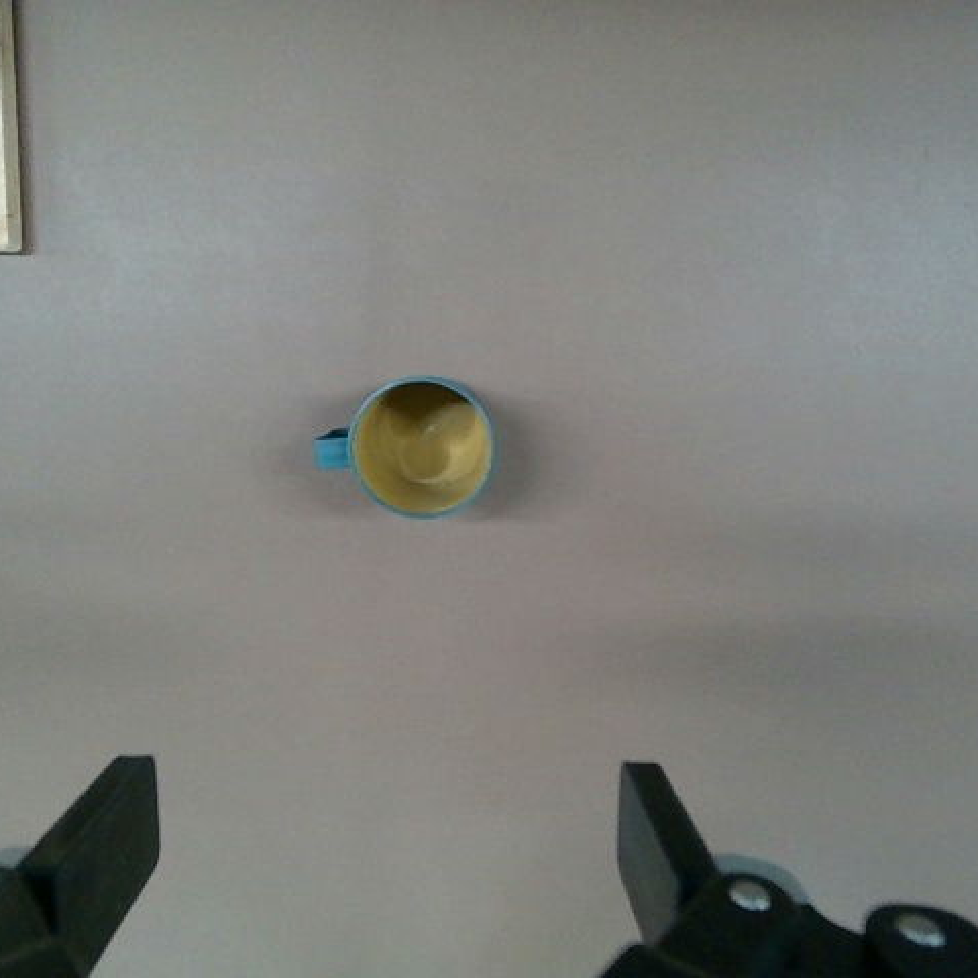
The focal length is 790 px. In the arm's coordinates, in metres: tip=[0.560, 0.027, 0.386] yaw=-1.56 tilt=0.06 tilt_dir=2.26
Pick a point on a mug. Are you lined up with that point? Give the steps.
Mug: at (416, 447)
Spot straight below the gripper: (452, 501)
Error right in the image ≈ -0.026 m
Error up in the image ≈ 0.030 m
Image right, in the arm's axes = (cos(yaw), sin(yaw)) = (cos(-1.56), sin(-1.56)) = (0.011, -1.000)
Image up, in the arm's axes = (-sin(yaw), cos(yaw)) = (1.000, 0.011)
Move = error right × image right + error up × image up = -0.026 × (0.011, -1.000) + 0.030 × (1.000, 0.011) = (0.030, 0.026) m
Target = tip + move = (0.560, 0.027) + (0.030, 0.026) = (0.590, 0.053) m
Length of the move = √(0.030² + 0.026²) = 0.040 m
Lined up (within 0.02 m)? 0.040 ≥ 0.02, so no
